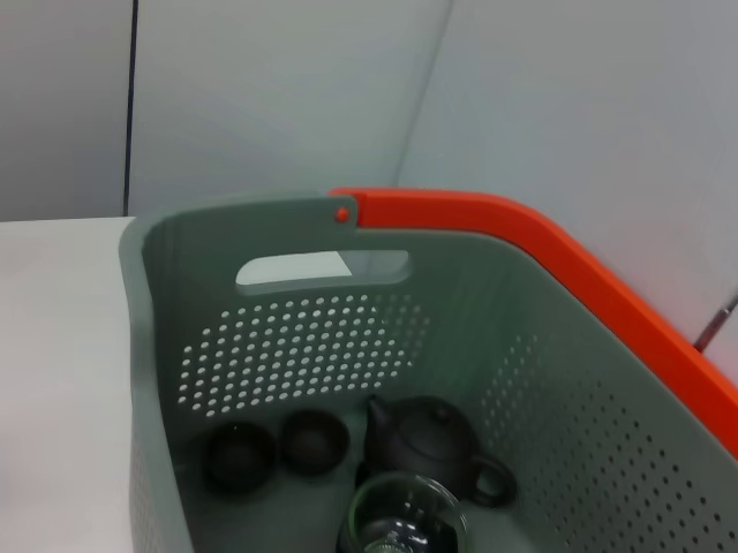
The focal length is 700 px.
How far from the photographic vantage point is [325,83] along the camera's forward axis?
73.5 cm

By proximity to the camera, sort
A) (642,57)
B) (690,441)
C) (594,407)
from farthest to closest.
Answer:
(642,57) → (594,407) → (690,441)

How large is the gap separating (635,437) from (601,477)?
41mm

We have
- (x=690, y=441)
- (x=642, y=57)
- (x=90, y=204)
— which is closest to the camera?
(x=690, y=441)

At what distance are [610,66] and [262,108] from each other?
1.196 ft

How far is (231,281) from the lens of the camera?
38.9 cm

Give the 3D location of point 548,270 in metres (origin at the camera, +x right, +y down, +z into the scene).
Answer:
(0.108, -0.007, 0.441)

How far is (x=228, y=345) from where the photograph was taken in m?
0.423

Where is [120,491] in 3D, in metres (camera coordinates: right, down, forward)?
(-0.157, 0.130, 0.434)

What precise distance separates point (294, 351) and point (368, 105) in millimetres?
393

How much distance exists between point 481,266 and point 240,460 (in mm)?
201

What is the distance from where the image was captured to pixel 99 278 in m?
0.577

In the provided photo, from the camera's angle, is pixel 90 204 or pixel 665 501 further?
pixel 90 204

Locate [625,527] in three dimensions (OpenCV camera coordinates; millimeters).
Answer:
(144, 142, 406)

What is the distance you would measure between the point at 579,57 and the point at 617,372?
26.7 cm

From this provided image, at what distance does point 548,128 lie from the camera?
576 millimetres

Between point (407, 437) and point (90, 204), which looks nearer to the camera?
point (407, 437)

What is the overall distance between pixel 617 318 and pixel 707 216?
0.303ft

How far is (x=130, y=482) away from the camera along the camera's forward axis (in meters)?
0.405

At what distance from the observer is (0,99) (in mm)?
637

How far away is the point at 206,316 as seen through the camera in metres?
0.398

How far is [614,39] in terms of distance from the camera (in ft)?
1.674

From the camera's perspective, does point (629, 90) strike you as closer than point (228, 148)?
Yes
